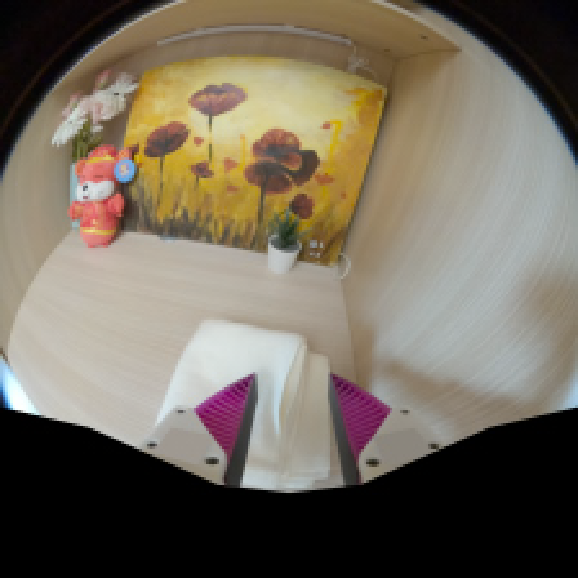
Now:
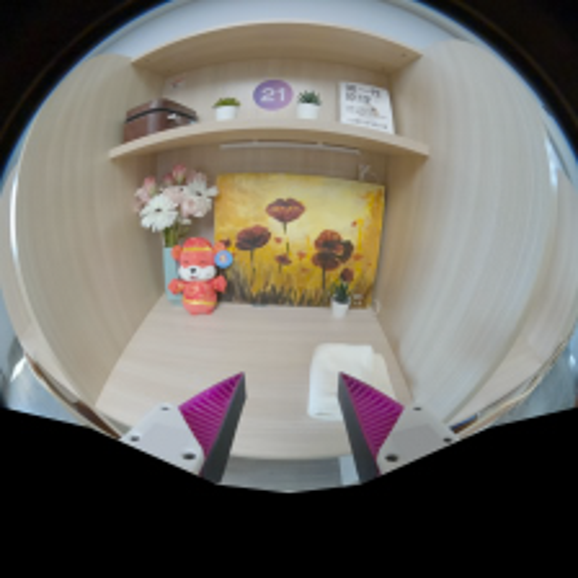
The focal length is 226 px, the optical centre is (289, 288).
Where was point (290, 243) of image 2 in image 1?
[213, 146]
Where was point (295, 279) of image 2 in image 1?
[216, 203]
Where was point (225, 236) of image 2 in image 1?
[135, 140]
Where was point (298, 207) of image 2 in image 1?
[235, 95]
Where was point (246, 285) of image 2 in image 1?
[151, 207]
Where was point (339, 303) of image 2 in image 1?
[280, 249]
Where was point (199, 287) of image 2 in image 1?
[93, 210]
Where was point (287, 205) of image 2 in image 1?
[220, 92]
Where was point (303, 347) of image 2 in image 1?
[196, 314]
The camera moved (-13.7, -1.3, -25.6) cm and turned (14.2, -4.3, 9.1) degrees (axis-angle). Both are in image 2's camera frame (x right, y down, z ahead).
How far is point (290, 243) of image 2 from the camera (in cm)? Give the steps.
Same point in image 1: (213, 146)
Lens distortion: too large to triangulate
Depth ≈ 63.6 cm
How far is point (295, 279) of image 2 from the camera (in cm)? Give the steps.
Same point in image 1: (216, 203)
Lens distortion: too large to triangulate
Depth ≈ 67.4 cm
